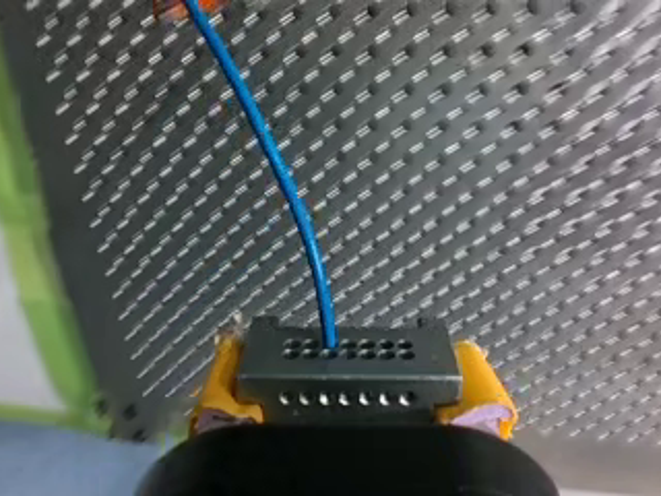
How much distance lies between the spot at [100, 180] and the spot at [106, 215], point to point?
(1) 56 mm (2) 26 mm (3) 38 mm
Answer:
(2)
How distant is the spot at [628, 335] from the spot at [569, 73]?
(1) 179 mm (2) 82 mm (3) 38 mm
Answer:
(1)
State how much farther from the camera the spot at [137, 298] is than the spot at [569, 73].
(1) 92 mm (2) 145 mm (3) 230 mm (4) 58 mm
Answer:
(2)
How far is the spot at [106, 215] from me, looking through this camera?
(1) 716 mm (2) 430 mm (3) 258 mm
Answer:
(2)
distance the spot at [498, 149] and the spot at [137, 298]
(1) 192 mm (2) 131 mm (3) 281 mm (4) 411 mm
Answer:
(3)
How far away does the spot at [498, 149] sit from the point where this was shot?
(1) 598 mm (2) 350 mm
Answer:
(2)
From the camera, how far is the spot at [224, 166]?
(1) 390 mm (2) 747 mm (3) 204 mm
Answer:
(1)
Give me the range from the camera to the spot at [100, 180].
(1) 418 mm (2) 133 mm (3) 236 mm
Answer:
(1)
